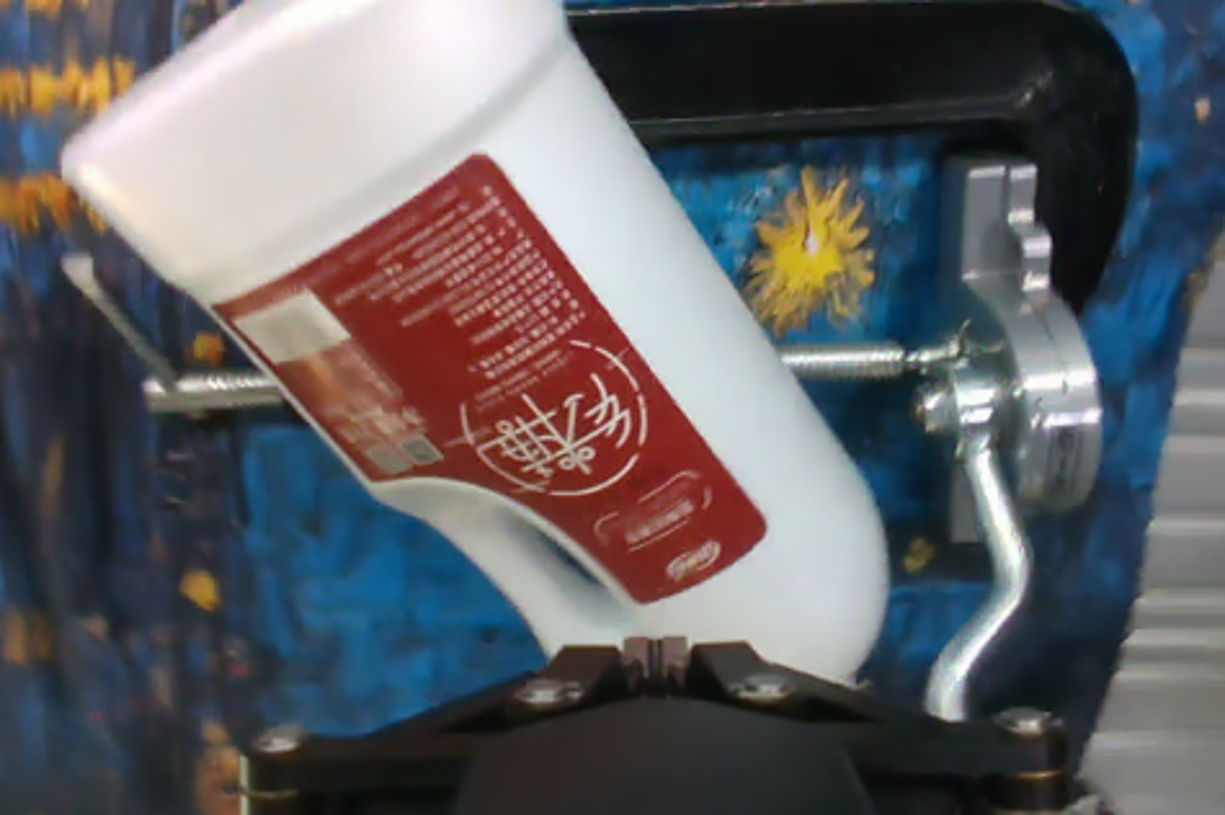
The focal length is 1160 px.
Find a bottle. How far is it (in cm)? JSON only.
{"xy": [370, 171], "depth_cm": 25.8}
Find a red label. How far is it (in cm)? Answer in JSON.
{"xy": [439, 339], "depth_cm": 27.9}
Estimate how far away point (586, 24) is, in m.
0.36
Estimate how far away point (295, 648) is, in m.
0.46
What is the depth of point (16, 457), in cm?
40.4
